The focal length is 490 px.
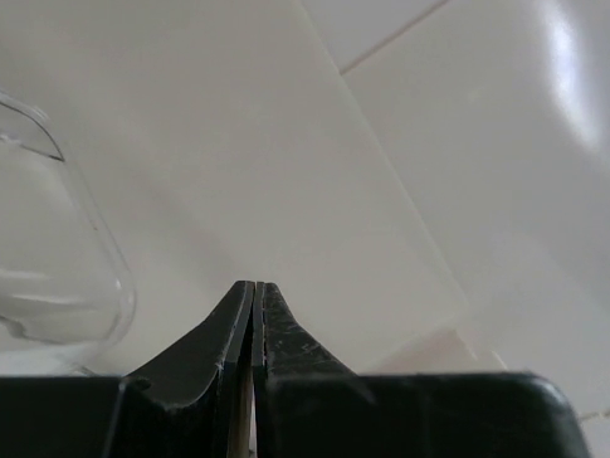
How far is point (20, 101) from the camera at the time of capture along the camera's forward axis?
516 mm

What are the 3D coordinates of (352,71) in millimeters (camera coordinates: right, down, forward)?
(58, -195, 615)

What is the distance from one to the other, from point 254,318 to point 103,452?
7.9 cm

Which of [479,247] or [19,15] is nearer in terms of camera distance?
[19,15]

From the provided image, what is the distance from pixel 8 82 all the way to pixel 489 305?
871 mm

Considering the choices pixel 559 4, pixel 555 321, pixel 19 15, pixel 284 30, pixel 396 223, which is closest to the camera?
pixel 19 15

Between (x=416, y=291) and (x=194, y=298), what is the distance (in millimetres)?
393

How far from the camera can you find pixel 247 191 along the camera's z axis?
2.193 ft

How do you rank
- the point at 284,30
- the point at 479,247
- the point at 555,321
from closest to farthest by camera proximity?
the point at 284,30 → the point at 479,247 → the point at 555,321

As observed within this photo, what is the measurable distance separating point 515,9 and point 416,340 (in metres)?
0.600

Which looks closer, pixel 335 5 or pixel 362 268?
pixel 335 5

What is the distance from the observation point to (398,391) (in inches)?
1.31

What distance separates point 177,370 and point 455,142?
2.287ft

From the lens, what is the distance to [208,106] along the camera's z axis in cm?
58.5

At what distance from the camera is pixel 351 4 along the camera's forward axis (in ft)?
1.869

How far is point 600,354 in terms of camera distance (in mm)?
1209

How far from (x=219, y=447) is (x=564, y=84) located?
0.784 metres

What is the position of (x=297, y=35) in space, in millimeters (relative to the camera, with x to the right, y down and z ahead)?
(-9, -223, 571)

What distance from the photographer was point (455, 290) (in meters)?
0.914

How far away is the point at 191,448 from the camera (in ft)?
0.161

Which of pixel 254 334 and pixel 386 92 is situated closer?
pixel 254 334

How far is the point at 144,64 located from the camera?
53.5 cm

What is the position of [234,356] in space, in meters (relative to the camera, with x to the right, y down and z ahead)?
(-0.013, 0.023, 0.087)
